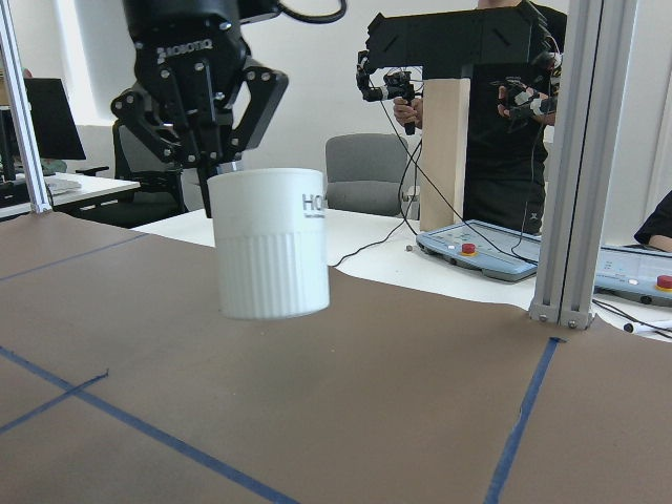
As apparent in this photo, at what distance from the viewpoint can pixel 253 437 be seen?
423mm

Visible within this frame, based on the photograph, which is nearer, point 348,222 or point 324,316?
point 324,316

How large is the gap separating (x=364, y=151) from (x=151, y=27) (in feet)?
7.30

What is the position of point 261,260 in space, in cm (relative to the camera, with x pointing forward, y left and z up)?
(29.0, 4.5, -0.6)

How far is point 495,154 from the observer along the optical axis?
151.3 centimetres

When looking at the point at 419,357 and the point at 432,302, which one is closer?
the point at 419,357

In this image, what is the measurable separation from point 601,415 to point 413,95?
3.397 feet

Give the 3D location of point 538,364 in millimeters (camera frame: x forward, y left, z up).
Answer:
(517, -213, -122)

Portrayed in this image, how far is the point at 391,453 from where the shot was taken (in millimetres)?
400

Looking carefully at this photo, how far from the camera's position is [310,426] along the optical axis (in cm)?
43.3

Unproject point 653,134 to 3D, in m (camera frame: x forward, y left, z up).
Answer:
(2.086, -1.363, 0.498)

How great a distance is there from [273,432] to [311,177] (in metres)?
0.25

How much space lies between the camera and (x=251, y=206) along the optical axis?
285 mm

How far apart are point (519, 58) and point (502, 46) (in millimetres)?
47

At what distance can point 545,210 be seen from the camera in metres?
0.55

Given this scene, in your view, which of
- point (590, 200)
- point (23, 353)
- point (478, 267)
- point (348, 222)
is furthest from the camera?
point (348, 222)

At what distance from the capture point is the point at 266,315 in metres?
0.29

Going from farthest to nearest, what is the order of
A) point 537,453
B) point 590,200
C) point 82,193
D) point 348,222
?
1. point 82,193
2. point 348,222
3. point 590,200
4. point 537,453

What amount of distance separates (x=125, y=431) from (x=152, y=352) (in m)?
0.14

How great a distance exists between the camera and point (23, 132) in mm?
1113

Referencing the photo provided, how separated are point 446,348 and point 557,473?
0.20 m

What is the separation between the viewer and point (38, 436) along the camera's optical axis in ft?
1.41

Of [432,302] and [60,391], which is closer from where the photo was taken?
[60,391]
